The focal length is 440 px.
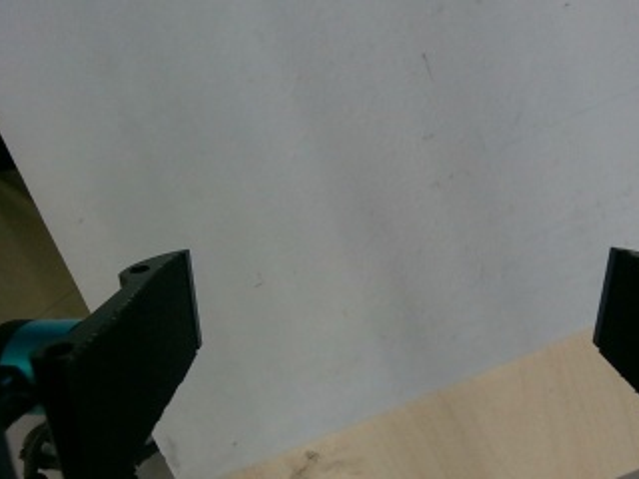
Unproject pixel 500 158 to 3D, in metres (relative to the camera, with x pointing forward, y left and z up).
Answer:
(0.241, -0.103, 0.046)

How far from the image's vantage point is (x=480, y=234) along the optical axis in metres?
0.246

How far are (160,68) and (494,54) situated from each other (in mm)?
186

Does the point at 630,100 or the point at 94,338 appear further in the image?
the point at 630,100

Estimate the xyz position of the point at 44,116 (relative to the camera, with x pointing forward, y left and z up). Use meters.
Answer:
(0.253, 0.153, 0.069)

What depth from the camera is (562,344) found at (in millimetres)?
267

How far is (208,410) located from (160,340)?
0.203 metres

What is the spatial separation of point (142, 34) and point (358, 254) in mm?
171

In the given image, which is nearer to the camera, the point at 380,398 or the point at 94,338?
the point at 94,338

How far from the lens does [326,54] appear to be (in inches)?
9.48

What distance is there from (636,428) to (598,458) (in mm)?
32

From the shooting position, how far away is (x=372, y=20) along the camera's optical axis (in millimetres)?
238

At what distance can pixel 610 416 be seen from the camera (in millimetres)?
271

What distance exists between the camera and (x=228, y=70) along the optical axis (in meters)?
0.245

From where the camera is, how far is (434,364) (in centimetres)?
25.5

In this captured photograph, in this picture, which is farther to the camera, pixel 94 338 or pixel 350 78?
pixel 350 78

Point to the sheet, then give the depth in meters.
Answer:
(376, 180), 0.246 meters

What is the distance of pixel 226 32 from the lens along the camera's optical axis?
243mm
